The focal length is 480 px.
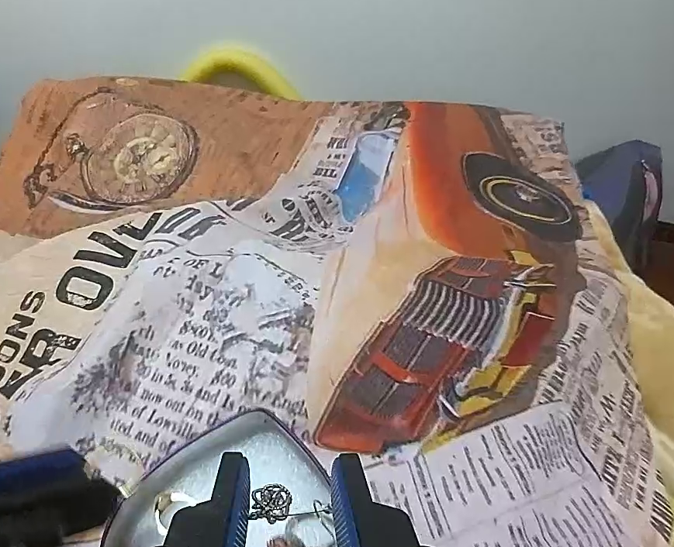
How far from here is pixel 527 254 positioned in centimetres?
41.6

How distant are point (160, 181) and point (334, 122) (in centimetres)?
29.3

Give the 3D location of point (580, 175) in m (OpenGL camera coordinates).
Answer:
(0.678, 0.294, -1.201)

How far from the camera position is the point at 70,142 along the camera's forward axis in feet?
1.589

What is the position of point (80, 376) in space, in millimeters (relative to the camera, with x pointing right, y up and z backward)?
(-130, -49, -214)

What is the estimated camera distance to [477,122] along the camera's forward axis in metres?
0.592

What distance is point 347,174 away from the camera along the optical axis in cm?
57.4

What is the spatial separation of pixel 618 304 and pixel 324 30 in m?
1.088

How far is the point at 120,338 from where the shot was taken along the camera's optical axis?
233 millimetres

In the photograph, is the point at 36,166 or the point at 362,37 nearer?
the point at 36,166

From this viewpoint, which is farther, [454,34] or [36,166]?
[454,34]

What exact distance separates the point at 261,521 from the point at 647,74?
1517mm

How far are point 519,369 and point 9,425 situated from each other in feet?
0.925

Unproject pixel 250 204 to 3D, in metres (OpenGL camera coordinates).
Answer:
(-0.067, 0.055, -0.373)

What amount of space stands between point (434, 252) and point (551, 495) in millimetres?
244

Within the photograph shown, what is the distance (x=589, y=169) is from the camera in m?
1.195

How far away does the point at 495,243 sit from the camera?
0.443m

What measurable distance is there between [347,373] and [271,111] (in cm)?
56.5

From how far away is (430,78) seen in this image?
122.6 centimetres

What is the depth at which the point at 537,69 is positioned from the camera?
3.833 ft

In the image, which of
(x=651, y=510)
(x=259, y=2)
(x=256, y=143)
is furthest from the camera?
(x=259, y=2)

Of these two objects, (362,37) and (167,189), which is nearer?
(167,189)

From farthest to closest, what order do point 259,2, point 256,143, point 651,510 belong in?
point 259,2 → point 256,143 → point 651,510
